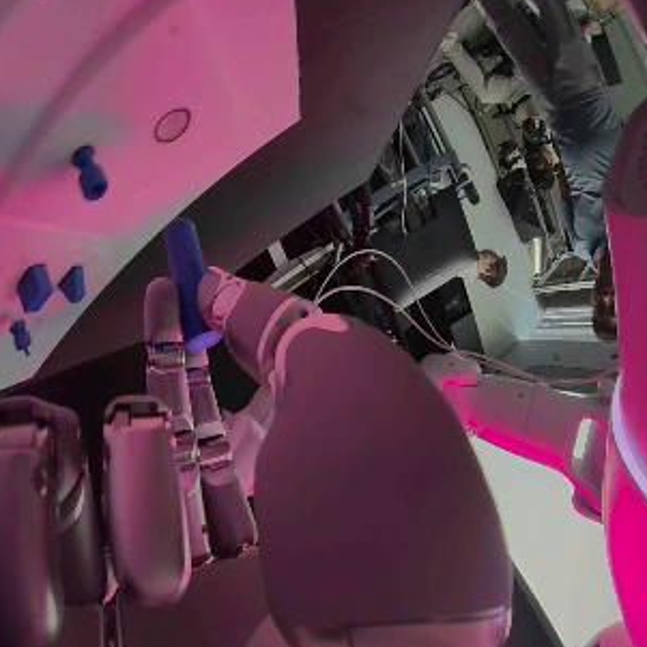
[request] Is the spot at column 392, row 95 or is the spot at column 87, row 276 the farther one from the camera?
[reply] the spot at column 392, row 95
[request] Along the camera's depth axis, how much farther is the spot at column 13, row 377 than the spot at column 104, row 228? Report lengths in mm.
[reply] 37mm
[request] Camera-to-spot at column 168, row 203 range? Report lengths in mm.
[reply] 204mm
